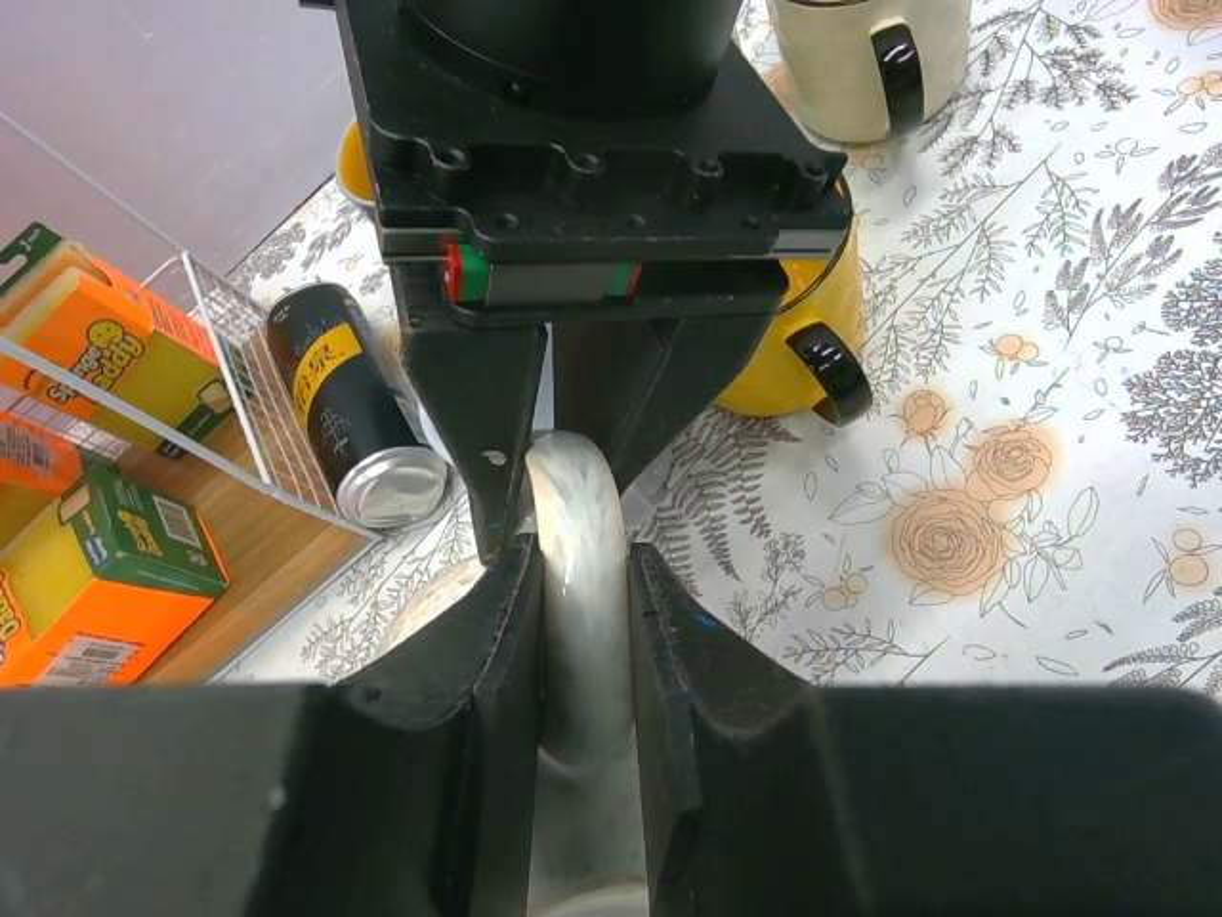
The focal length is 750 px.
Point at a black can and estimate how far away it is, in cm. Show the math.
Location: (354, 409)
Edges: (305, 433), (391, 386)
Apparent size = √((391 - 305)² + (433 - 386)²) = 98 px
True size ≈ 4.8 cm
Distance from the camera = focal length · true size / apparent size = 750 · 4.8 / 98 = 36.7 cm
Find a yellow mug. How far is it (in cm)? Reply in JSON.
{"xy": [812, 344], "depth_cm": 25.9}
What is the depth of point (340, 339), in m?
0.40
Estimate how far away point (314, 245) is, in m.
0.52
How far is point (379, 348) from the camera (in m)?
0.41
